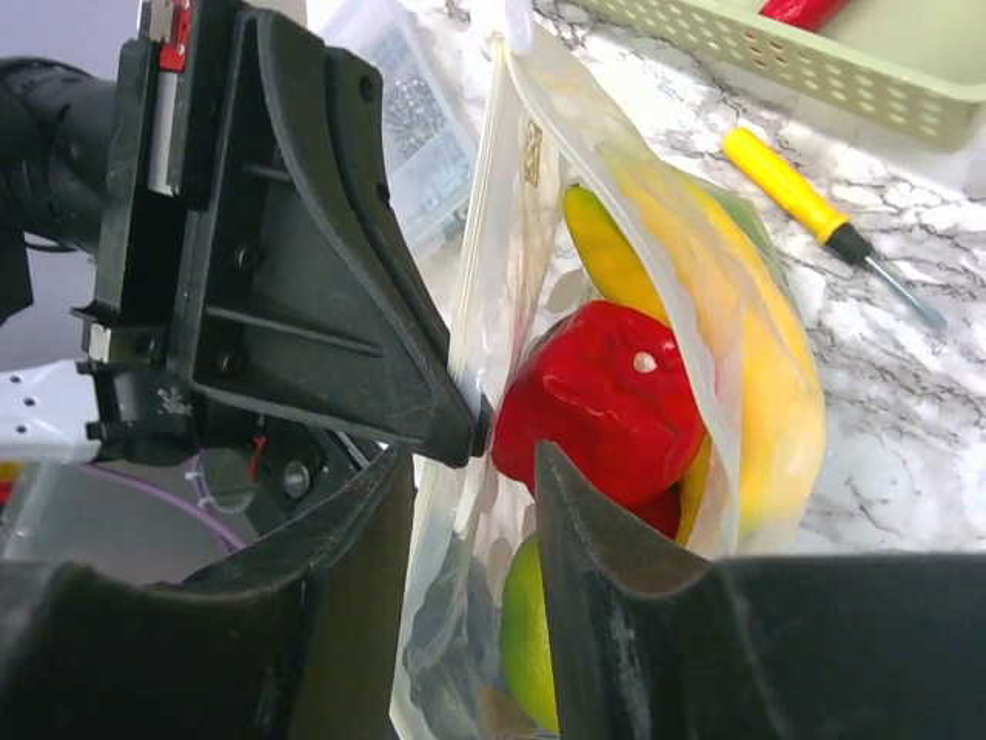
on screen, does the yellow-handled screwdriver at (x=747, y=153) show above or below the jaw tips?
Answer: Above.
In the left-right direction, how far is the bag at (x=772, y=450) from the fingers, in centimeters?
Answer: Right: 9.5 cm.
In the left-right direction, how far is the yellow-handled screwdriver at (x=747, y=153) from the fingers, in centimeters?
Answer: Right: 14.4 cm.
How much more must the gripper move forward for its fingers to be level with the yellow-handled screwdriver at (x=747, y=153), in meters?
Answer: About 0.220 m.
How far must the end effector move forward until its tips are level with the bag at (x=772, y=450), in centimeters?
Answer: About 2.4 cm.
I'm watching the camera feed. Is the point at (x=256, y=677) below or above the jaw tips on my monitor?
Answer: Below.
